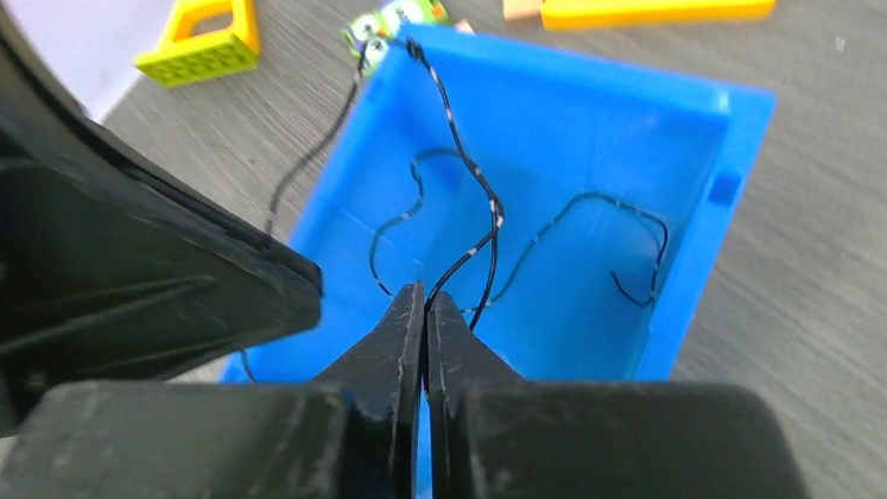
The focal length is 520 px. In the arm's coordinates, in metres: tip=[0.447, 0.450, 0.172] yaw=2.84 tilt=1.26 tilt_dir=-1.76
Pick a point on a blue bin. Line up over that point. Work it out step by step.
Blue bin: at (577, 124)
Spot straight below the gripper: (513, 362)
Gap right in the image ≈ 0.047 m
Gap up in the image ≈ 0.089 m
Image right, in the arm's axes = (cos(yaw), sin(yaw)) = (cos(2.84), sin(2.84)) = (-0.955, 0.297)
Image up, in the arm's axes = (-sin(yaw), cos(yaw)) = (-0.297, -0.955)
Move = gap right * image right + gap up * image up = 0.047 * (-0.955, 0.297) + 0.089 * (-0.297, -0.955) = (-0.071, -0.071) m
Goal = tip + move = (0.447, 0.450) + (-0.071, -0.071) = (0.376, 0.379) m
Distance to move = sqrt((-0.071)^2 + (-0.071)^2) = 0.100 m
Lined up before the move (within 0.02 m)? 0.100 >= 0.02, so no
